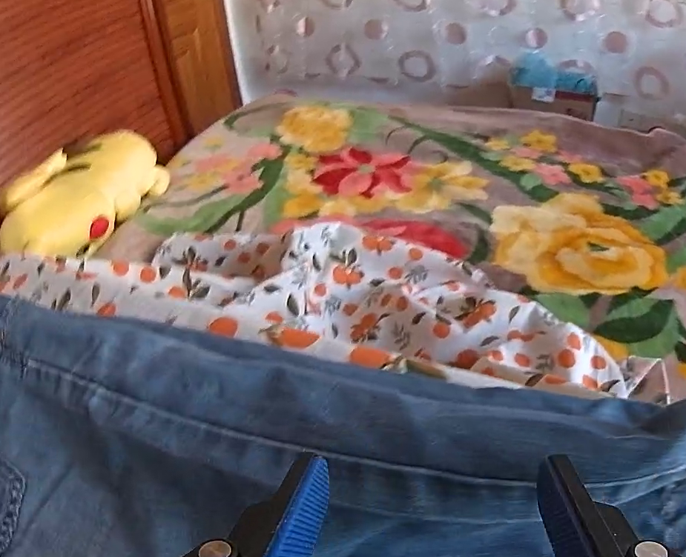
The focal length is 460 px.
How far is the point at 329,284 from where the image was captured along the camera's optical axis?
2.080ft

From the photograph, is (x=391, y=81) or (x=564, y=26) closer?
(x=564, y=26)

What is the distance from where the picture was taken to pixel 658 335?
51.5 cm

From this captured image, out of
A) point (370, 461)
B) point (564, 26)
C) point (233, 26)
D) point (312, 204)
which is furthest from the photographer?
point (233, 26)

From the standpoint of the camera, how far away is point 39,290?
35.0 cm

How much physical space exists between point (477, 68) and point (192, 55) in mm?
1215

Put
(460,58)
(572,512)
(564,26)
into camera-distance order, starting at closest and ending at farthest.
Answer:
(572,512) < (564,26) < (460,58)

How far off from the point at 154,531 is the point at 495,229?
67.8 cm

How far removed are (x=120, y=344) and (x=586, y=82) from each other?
168.6 cm

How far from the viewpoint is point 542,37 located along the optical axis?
1.440 meters

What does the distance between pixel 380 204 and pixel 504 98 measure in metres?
1.141

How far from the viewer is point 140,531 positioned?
0.535 feet

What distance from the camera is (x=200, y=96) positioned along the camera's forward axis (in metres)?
1.962

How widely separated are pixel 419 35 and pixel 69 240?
58.39 inches

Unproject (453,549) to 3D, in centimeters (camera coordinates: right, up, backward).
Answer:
(3.7, -9.6, -14.2)

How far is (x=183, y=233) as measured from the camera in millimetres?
776

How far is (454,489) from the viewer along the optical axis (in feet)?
0.440

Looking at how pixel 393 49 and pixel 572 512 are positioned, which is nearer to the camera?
pixel 572 512

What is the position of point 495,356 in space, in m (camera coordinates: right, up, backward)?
(0.156, -0.079, -0.452)

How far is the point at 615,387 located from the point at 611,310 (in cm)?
17.4

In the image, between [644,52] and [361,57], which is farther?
[361,57]

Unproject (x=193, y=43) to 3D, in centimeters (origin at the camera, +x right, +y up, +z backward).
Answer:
(-70.3, 105.4, -180.5)

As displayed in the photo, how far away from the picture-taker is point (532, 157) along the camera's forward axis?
0.890 metres
